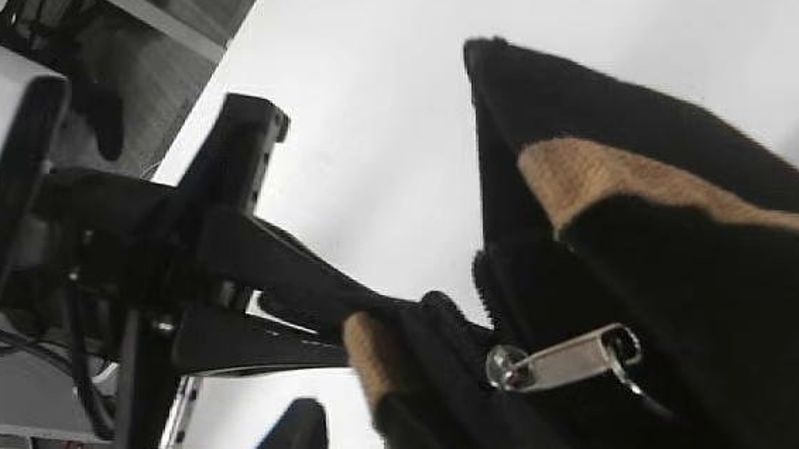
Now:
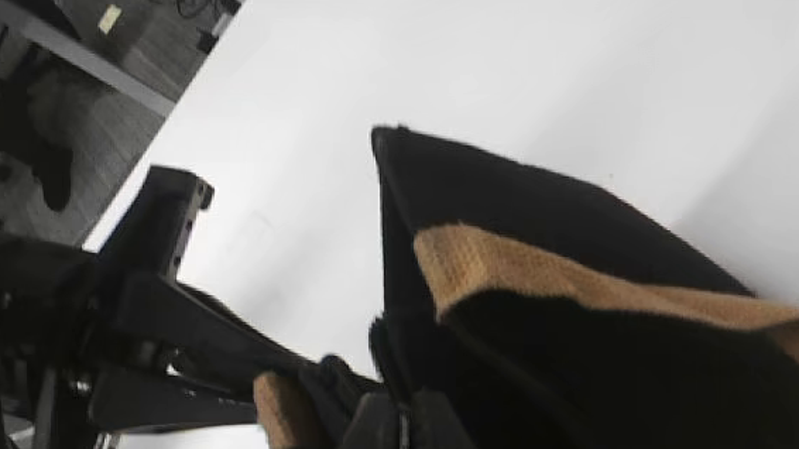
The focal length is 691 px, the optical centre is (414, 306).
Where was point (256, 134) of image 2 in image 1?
[314, 71]
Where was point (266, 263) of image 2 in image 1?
[329, 203]
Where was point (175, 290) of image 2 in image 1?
[256, 225]
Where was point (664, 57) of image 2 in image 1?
out of view
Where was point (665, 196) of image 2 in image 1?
[767, 119]
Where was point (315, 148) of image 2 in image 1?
[377, 83]
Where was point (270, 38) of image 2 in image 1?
out of view
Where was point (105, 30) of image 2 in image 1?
out of view
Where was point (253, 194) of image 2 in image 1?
[313, 133]
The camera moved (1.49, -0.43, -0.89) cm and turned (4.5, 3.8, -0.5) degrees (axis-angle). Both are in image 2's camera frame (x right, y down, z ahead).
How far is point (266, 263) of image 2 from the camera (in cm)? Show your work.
Match in image 1: (329, 203)
Lens distortion: small
With the camera's turn undone = (329, 203) rotated by (-4.5, -3.8, 0.5) degrees = (284, 256)
Parallax in x = 284 - 266 = 18 px
Pixels from centre = 284 - 414 = -130 px
Depth = (focal length * move right - pixels from centre * move ahead) / parallax = (691 * 1.49 - (-130) * (-0.89)) / 18 = (1029.59 - 115.7) / 18 = 913.89 / 18 = 50.8 cm
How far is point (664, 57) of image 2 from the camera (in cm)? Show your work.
Match in image 1: out of view, so can't triangulate
Depth by eye ≈ 34.4 cm
